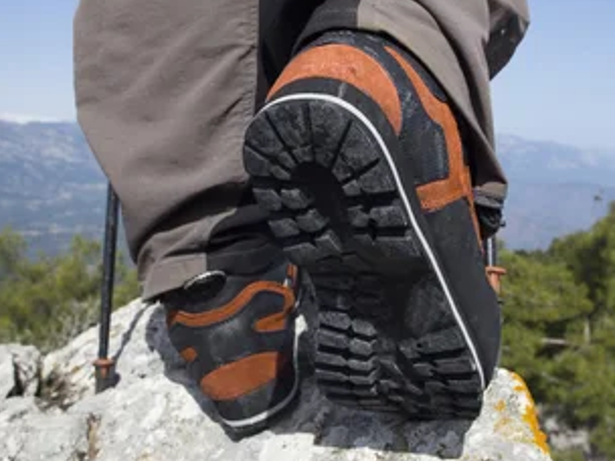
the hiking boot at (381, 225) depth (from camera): 484 mm
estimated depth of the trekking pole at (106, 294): 794 mm
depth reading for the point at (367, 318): 540 mm
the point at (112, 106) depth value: 588 mm
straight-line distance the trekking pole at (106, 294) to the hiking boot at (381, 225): 420 mm
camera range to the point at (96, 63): 588 mm
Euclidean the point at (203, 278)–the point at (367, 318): 139 mm
